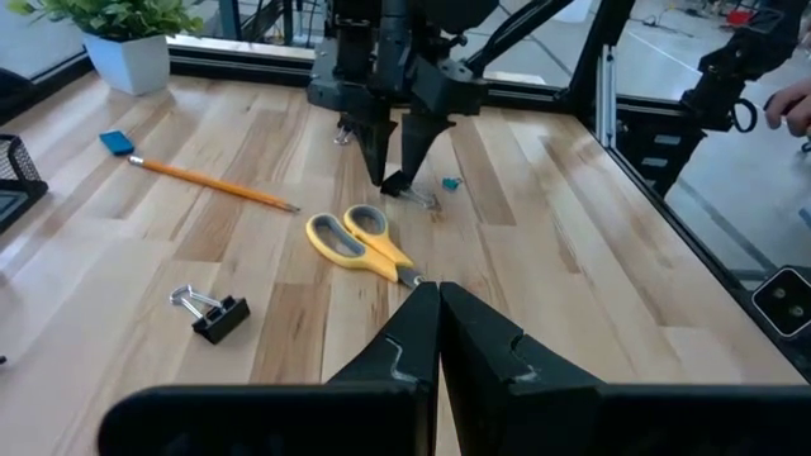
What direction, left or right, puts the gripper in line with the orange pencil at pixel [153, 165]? Left
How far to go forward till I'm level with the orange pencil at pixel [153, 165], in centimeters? 30.2 cm
